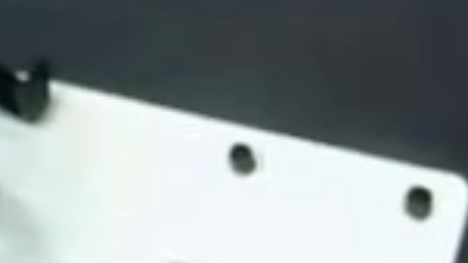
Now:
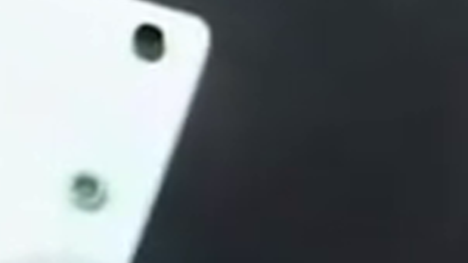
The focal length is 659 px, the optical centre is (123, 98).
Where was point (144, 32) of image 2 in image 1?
[414, 194]
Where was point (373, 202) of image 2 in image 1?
out of view
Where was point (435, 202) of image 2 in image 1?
out of view
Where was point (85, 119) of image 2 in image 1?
out of view
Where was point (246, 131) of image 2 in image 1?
out of view
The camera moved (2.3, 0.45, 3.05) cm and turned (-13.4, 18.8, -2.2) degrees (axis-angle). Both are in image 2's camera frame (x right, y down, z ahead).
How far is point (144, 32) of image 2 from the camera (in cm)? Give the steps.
In image 1: (414, 194)
Lens distortion: too large to triangulate
Depth ~ 23.8 cm
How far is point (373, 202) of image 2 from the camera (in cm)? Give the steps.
In image 1: out of view, so can't triangulate
Depth ~ 22.1 cm
